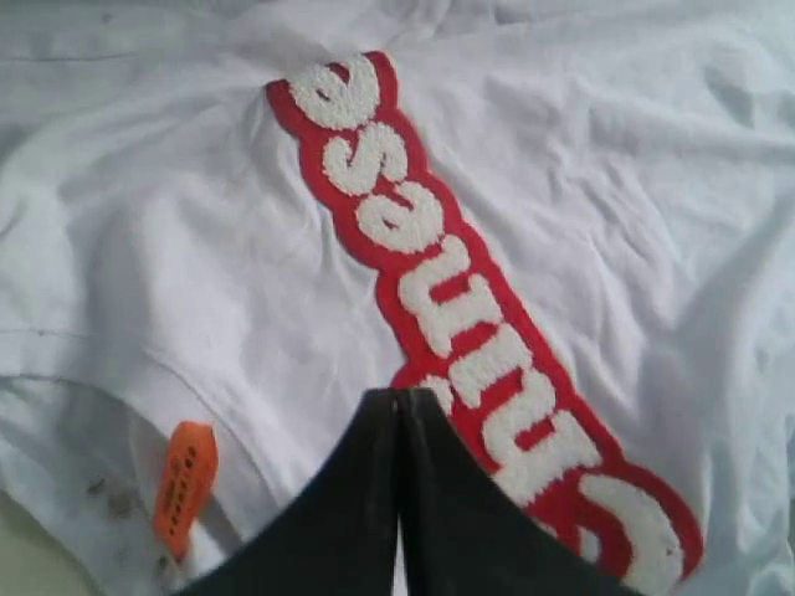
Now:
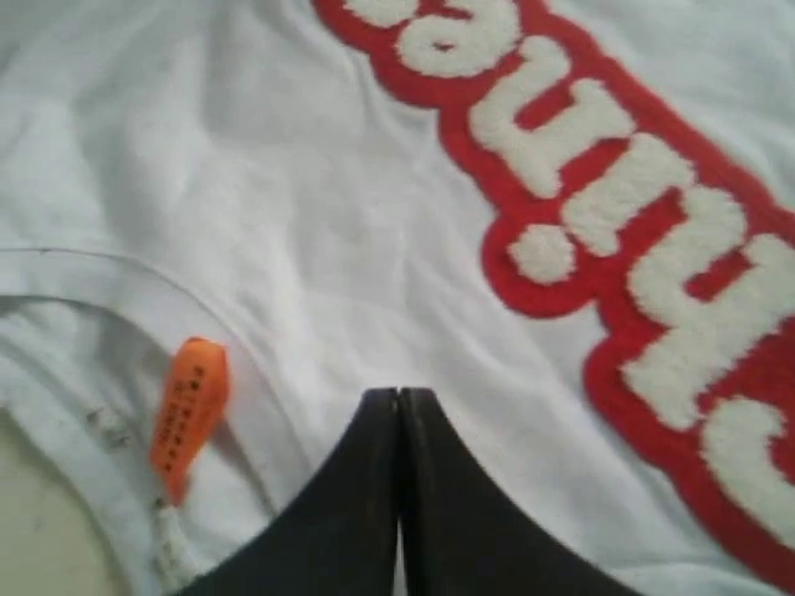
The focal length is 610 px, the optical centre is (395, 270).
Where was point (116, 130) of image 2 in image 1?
out of view
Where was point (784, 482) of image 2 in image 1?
out of view
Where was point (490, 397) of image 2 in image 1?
hidden
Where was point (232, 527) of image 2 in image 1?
out of view
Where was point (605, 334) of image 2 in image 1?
hidden
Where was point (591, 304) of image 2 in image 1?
hidden
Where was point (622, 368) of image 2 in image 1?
hidden
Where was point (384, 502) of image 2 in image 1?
on the gripper
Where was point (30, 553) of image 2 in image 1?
out of view
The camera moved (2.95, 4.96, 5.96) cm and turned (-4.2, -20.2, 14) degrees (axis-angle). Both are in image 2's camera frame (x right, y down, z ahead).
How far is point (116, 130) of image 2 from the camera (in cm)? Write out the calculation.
Match in image 1: out of view, so can't triangulate
Depth by eye ≈ 24.9 cm
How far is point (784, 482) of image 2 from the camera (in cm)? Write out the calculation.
Match in image 1: out of view, so can't triangulate
Depth by eye ≈ 16.7 cm
